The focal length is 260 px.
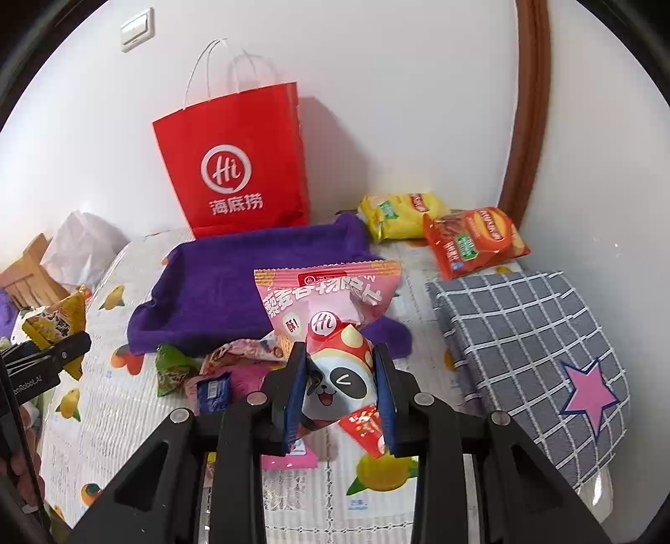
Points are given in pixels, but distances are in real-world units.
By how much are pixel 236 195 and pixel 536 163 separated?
61.3 centimetres

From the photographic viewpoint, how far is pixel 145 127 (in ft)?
1.143

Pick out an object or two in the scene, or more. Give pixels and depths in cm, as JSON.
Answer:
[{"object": "pink panda packet", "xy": [331, 331], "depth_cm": 11.2}, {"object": "checked cloth", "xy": [532, 335], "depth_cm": 26.3}]

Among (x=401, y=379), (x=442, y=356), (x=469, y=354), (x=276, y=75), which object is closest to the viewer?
(x=401, y=379)

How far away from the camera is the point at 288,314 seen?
0.125m

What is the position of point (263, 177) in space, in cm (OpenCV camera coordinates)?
(-11.8, -16.5, 36.0)

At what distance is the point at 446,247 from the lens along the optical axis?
365 millimetres

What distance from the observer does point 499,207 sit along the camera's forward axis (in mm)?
536

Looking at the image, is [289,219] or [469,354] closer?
[469,354]

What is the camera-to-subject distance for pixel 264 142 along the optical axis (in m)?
0.320

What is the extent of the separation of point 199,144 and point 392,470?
48.0cm

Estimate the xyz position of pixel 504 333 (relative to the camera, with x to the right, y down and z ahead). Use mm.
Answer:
(201, 59, 265)

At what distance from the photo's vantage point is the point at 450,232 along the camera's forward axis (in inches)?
14.54

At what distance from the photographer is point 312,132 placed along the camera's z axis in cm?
42.2

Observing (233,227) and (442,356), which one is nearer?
(442,356)

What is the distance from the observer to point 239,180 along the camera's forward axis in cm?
35.9

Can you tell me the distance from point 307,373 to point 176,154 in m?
0.403

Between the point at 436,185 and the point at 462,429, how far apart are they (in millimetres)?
546
